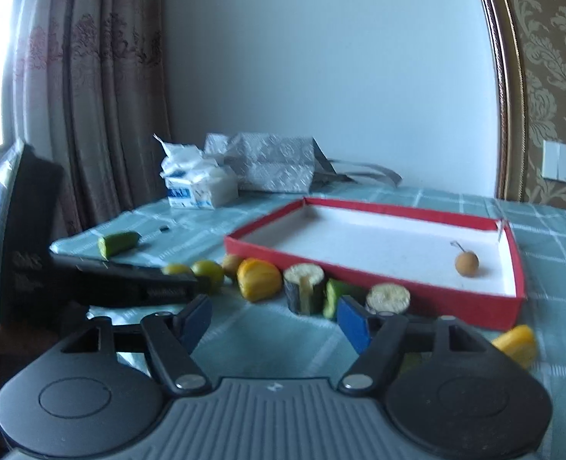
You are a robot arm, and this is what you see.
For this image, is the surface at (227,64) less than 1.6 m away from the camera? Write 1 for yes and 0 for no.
1
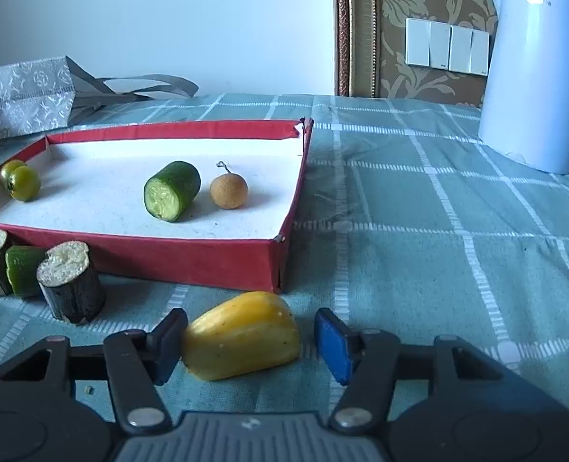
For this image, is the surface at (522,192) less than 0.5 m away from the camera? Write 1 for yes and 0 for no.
1
